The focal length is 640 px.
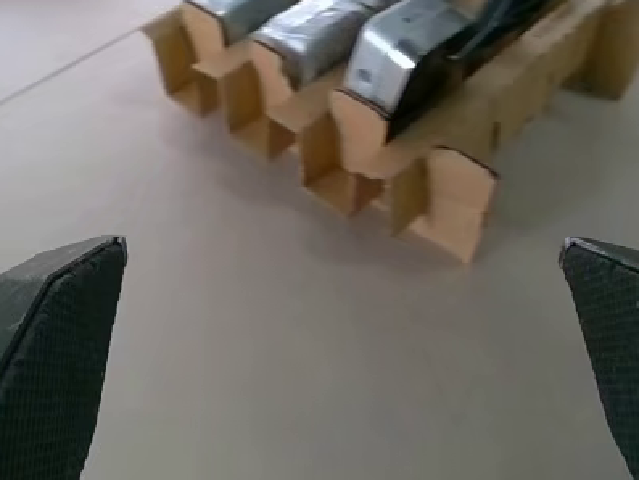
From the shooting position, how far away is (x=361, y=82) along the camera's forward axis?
23.2 centimetres

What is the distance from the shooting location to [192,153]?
0.277 metres

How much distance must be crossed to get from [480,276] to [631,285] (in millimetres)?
155

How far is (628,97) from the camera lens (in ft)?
1.006

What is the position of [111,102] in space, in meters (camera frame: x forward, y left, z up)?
(0.296, 0.100, 0.066)

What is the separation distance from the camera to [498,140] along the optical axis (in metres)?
0.268

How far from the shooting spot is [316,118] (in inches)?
9.42

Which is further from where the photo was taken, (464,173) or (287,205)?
(287,205)

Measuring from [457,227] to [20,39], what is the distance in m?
0.248

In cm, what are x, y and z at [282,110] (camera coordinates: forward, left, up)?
(24.2, 1.4, 5.0)

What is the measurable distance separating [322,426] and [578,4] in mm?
219

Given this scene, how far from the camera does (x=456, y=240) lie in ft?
0.789

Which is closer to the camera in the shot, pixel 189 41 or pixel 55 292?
pixel 55 292

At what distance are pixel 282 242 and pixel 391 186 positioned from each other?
0.171 ft

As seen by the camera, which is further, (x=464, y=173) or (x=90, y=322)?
(x=464, y=173)

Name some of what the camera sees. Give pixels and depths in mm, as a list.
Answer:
- cardboard divider tray [443,169]: 221 mm

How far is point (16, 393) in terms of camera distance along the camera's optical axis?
0.063m

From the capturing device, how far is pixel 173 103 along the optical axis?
29.7 cm
